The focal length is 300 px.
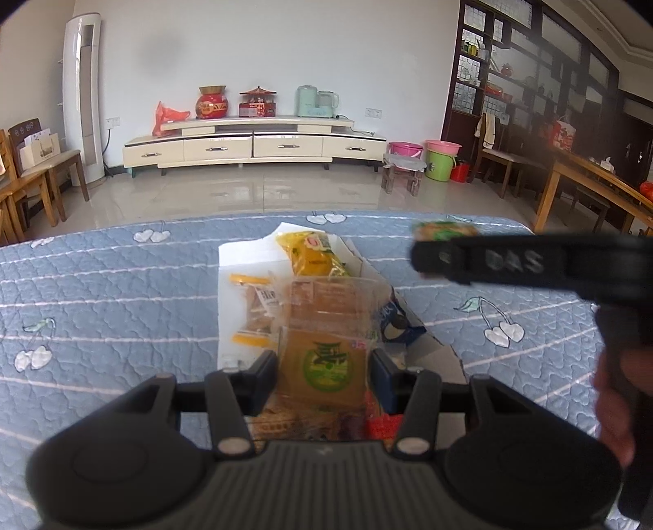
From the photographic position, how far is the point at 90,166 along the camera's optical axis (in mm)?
1957

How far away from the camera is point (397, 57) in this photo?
2076 millimetres

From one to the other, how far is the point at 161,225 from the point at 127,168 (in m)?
2.505

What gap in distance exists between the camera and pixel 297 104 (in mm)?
2178

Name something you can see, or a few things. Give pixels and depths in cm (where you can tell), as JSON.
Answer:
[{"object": "green round logo", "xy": [327, 367], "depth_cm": 12.5}, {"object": "wooden table", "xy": [592, 184]}, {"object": "white box", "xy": [241, 253], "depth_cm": 37.0}, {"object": "yellow packet", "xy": [310, 257], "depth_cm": 28.5}]

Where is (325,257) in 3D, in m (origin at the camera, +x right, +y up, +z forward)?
(0.001, 0.026, 0.283)

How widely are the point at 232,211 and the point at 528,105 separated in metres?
3.409

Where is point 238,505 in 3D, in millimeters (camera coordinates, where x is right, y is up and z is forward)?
(-15, -39, 42)

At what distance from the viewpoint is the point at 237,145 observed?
215.6 centimetres

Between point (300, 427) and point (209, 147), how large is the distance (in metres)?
2.447

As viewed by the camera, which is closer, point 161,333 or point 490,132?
point 161,333

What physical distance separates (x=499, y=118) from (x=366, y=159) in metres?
1.712

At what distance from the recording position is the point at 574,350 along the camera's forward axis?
297 millimetres

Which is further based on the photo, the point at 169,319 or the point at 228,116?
the point at 228,116

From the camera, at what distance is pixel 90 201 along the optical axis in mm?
1774

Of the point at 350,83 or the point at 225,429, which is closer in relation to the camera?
the point at 225,429

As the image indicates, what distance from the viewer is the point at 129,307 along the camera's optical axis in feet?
0.962

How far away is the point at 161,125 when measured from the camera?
2.006m
